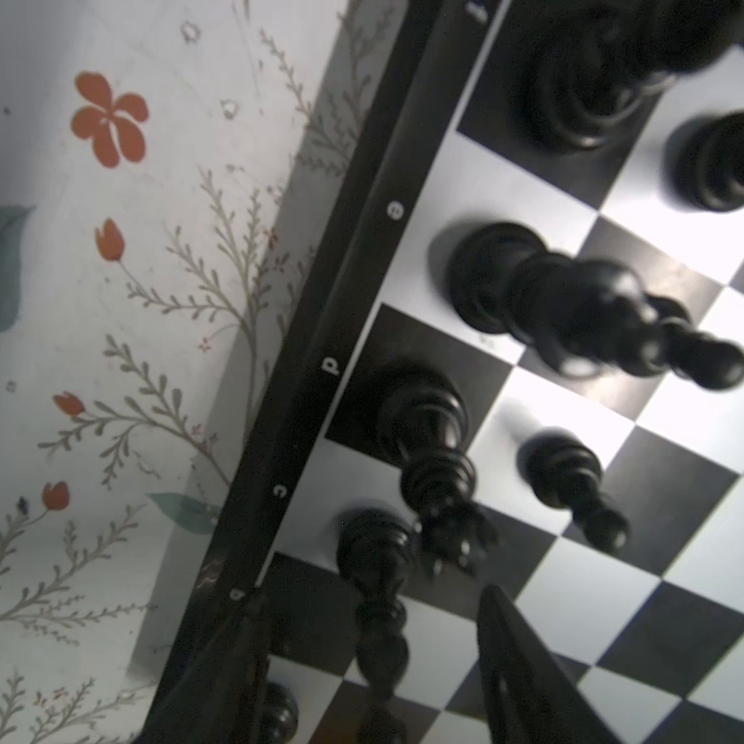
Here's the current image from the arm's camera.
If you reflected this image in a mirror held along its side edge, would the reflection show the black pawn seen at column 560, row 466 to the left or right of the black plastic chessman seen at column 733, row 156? right
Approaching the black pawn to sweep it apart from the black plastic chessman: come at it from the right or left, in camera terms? right
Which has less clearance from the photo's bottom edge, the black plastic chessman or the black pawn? the black pawn
